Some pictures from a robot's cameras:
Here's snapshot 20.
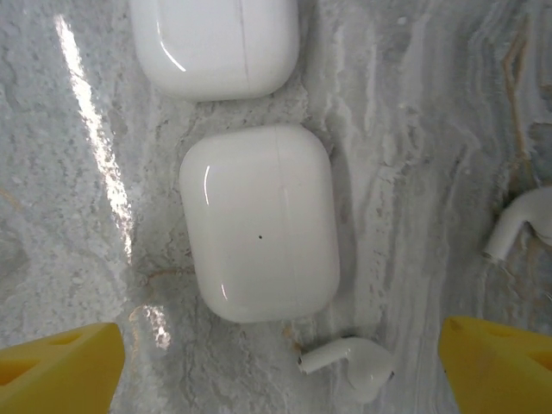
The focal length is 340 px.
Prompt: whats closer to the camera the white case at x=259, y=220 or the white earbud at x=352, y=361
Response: The white case.

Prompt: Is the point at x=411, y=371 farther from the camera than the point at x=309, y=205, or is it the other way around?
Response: The point at x=411, y=371.

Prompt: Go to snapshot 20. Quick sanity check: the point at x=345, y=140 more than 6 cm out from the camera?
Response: Yes.

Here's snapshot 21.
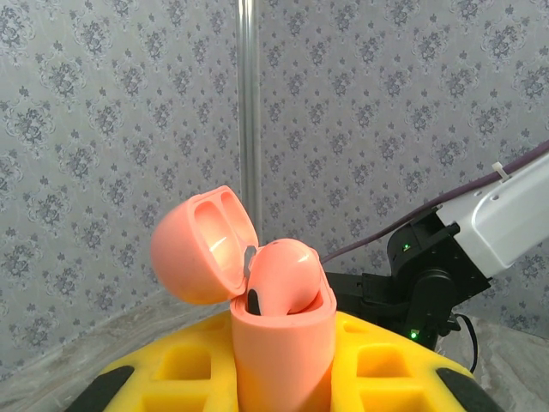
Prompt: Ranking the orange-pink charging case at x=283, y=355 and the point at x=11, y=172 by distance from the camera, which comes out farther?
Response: The point at x=11, y=172.

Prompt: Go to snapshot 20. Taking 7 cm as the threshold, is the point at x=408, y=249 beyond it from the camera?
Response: Yes.

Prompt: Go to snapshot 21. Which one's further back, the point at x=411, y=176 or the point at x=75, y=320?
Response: The point at x=411, y=176.

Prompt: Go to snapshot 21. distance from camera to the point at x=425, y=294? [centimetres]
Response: 26.8 cm.

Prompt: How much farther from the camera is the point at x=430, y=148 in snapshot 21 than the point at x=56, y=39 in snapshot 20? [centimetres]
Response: 56.9 cm.

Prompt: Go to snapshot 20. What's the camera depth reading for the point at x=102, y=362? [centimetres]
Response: 8.5 cm.

